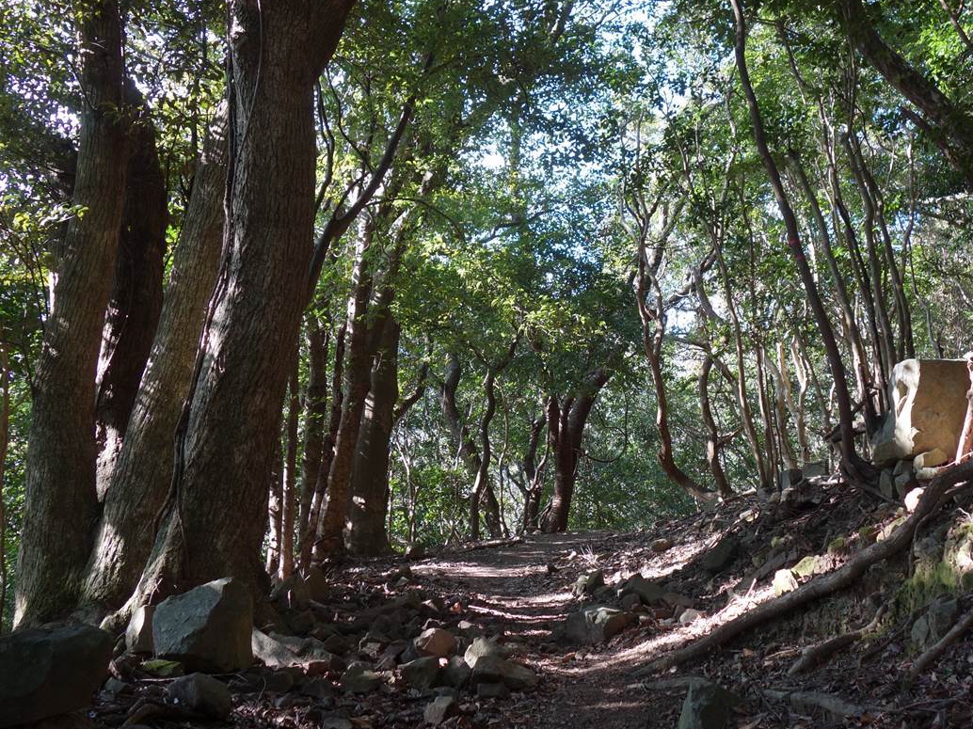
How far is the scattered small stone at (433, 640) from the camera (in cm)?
641.0
